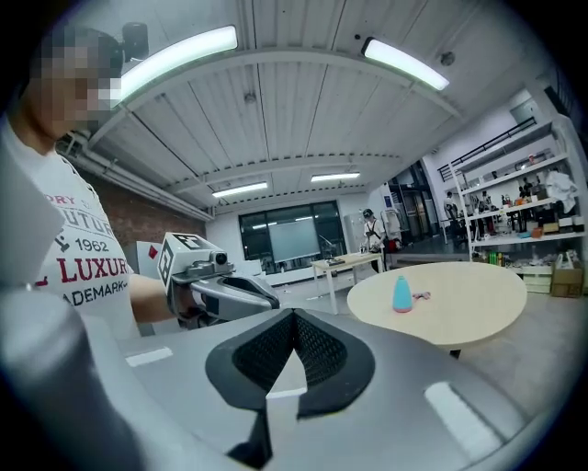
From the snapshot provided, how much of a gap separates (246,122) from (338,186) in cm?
367.8

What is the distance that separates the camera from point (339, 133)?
6.811 feet

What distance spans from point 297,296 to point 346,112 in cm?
371.7

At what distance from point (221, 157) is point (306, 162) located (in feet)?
5.39

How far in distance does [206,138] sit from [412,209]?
25.486 ft

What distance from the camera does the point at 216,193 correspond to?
268.0 cm

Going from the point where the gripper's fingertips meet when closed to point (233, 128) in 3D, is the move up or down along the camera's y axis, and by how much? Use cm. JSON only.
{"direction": "up", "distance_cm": 163.8}

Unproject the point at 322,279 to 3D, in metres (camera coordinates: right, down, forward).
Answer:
(0.870, 1.294, 4.243)

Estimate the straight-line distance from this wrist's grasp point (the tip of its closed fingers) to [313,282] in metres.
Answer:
4.22

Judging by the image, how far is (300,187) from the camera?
415.5cm

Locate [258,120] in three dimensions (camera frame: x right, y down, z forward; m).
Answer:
(-0.503, -1.660, 1.574)

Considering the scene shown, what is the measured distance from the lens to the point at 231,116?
1394 mm

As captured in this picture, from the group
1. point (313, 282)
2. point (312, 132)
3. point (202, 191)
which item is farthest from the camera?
point (313, 282)

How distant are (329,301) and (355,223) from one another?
276.0 centimetres

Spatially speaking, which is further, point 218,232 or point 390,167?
point 218,232

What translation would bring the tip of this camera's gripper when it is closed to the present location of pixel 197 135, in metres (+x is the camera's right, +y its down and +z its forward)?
(-1.410, -1.546, 1.394)

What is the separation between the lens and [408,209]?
5.29 metres

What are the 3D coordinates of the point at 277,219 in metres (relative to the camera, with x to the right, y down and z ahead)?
(-0.578, -0.657, 4.803)

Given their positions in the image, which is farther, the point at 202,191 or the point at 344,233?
the point at 344,233

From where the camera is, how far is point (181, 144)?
1.54 m

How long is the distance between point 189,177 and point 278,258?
3.49 metres

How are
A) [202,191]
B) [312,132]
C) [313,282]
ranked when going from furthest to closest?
[313,282] > [202,191] > [312,132]

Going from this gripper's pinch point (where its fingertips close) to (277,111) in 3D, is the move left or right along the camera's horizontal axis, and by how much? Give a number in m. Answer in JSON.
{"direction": "left", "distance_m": 0.217}

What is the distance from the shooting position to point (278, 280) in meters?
4.47

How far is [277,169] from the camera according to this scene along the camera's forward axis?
262.4 centimetres

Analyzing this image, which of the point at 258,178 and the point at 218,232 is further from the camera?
the point at 218,232

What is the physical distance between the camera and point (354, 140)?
2264 mm
